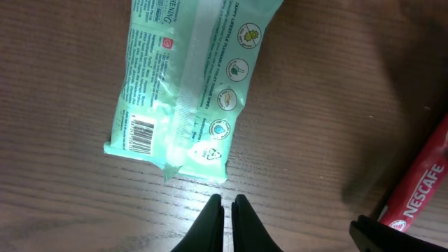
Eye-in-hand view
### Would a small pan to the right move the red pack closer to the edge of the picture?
No.

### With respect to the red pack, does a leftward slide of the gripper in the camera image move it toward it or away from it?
Away from it.

